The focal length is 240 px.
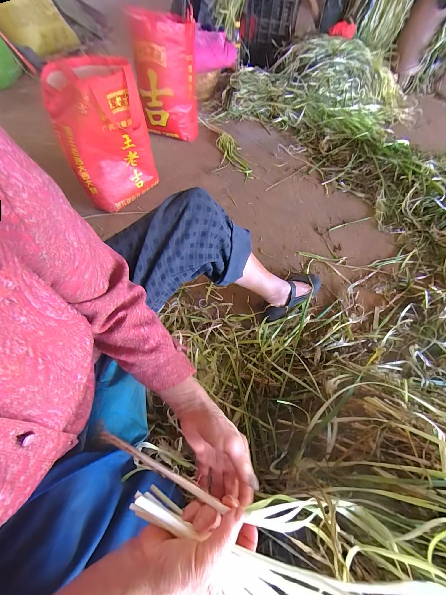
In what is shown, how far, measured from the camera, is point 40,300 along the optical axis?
0.609 feet

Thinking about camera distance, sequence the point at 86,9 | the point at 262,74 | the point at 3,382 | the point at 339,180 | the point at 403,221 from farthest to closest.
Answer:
the point at 86,9 → the point at 262,74 → the point at 339,180 → the point at 403,221 → the point at 3,382

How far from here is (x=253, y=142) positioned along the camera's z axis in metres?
1.174

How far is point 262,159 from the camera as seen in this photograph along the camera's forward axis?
1.119 metres

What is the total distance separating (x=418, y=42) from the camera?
52.19 inches

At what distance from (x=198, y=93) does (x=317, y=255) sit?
1.334 meters

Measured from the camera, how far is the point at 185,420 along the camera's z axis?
0.301 metres

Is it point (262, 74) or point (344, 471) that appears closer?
point (344, 471)

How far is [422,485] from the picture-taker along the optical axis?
327 mm

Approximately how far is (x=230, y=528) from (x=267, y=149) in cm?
136.3

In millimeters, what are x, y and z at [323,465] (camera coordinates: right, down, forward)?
(169, 282, 396)

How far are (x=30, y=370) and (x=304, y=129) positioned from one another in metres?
1.503

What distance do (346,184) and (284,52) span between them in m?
1.036

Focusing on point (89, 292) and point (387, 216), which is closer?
point (89, 292)

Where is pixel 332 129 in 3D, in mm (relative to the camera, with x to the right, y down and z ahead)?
(563, -862, 1206)

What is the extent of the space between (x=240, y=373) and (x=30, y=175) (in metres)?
0.510

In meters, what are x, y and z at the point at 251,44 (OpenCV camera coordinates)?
(0.191, -1.688, 1.569)

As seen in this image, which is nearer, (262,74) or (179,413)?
(179,413)

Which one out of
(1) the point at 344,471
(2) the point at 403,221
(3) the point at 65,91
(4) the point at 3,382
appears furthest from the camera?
(2) the point at 403,221

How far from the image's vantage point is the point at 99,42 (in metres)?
1.766

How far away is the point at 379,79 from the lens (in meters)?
1.309

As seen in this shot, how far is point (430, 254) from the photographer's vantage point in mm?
847

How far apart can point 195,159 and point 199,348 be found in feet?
3.155
